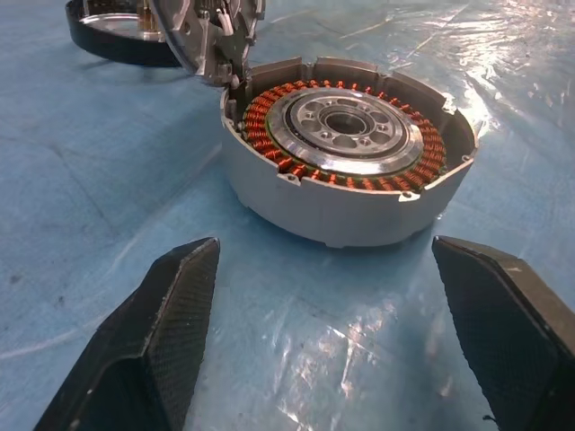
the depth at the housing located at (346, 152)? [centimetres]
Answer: Maybe 12.4cm.
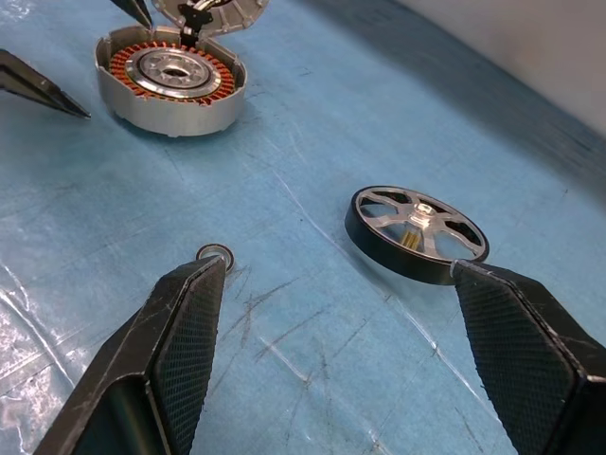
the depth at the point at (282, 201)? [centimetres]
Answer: Maybe 23.7cm.
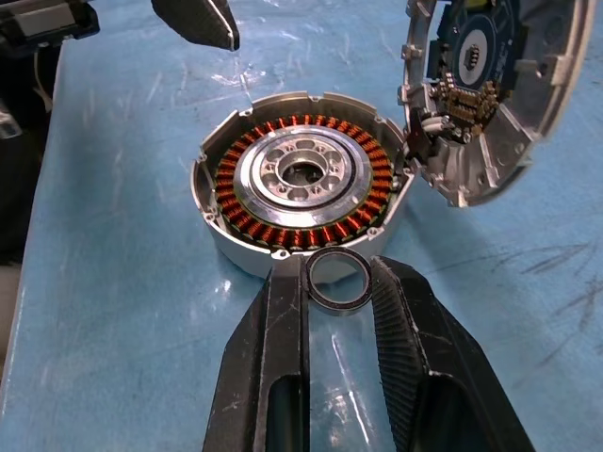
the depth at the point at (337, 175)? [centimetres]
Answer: Maybe 15.5cm.
